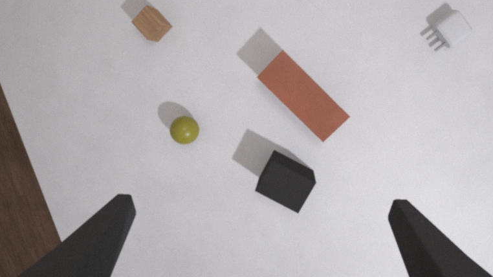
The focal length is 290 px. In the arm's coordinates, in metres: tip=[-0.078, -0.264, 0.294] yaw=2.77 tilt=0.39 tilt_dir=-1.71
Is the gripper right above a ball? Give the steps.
Ball: pixel (184, 130)
Going straight down, the gripper lands at: (283, 110)
Offset right in the image ≈ -0.137 m
Offset up in the image ≈ -0.028 m
Image right, in the arm's axes = (cos(yaw), sin(yaw)) = (cos(2.77), sin(2.77)) = (-0.932, 0.363)
Image up, in the arm's axes = (-sin(yaw), cos(yaw)) = (-0.363, -0.932)
Move = offset right × image right + offset up × image up = -0.137 × (-0.932, 0.363) + (-0.028) × (-0.363, -0.932) = (0.138, -0.024) m
Target = tip + move = (-0.078, -0.264) + (0.138, -0.024) = (0.060, -0.288) m
Length of the move = √(0.138² + (-0.024)²) = 0.140 m
Lined up (within 0.02 m)? 0.140 ≥ 0.02, so no
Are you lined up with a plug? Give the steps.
Plug: pixel (451, 30)
Going straight down, the gripper lands at: (283, 110)
Offset right in the image ≈ 0.215 m
Offset up in the image ≈ 0.114 m
Image right, in the arm's axes = (cos(yaw), sin(yaw)) = (cos(2.77), sin(2.77)) = (-0.932, 0.363)
Image up, in the arm's axes = (-sin(yaw), cos(yaw)) = (-0.363, -0.932)
Move = offset right × image right + offset up × image up = 0.215 × (-0.932, 0.363) + 0.114 × (-0.363, -0.932) = (-0.242, -0.028) m
Target = tip + move = (-0.078, -0.264) + (-0.242, -0.028) = (-0.320, -0.292) m
Length of the move = √((-0.242)² + (-0.028)²) = 0.244 m
Lined up (within 0.02 m)? 0.244 ≥ 0.02, so no
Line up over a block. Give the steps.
Block: pixel (303, 96)
Going straight down, the gripper lands at: (283, 110)
Offset right in the image ≈ 0.027 m
Offset up in the image ≈ 0.025 m
Image right, in the arm's axes = (cos(yaw), sin(yaw)) = (cos(2.77), sin(2.77)) = (-0.932, 0.363)
Image up, in the arm's axes = (-sin(yaw), cos(yaw)) = (-0.363, -0.932)
Move = offset right × image right + offset up × image up = 0.027 × (-0.932, 0.363) + 0.025 × (-0.363, -0.932) = (-0.034, -0.013) m
Target = tip + move = (-0.078, -0.264) + (-0.034, -0.013) = (-0.112, -0.277) m
Length of the move = √((-0.034)² + (-0.013)²) = 0.036 m
Lined up to begin with (within 0.02 m)? 0.036 ≥ 0.02, so no
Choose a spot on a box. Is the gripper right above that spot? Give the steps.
Box: pixel (286, 181)
Going straight down, the gripper lands at: (283, 110)
Offset right in the image ≈ 0.009 m
Offset up in the image ≈ -0.091 m
Image right, in the arm's axes = (cos(yaw), sin(yaw)) = (cos(2.77), sin(2.77)) = (-0.932, 0.363)
Image up, in the arm's axes = (-sin(yaw), cos(yaw)) = (-0.363, -0.932)
Move = offset right × image right + offset up × image up = 0.009 × (-0.932, 0.363) + (-0.091) × (-0.363, -0.932) = (0.025, 0.088) m
Target = tip + move = (-0.078, -0.264) + (0.025, 0.088) = (-0.053, -0.176) m
Length of the move = √(0.025² + 0.088²) = 0.091 m
Lined up (within 0.02 m)? 0.091 ≥ 0.02, so no
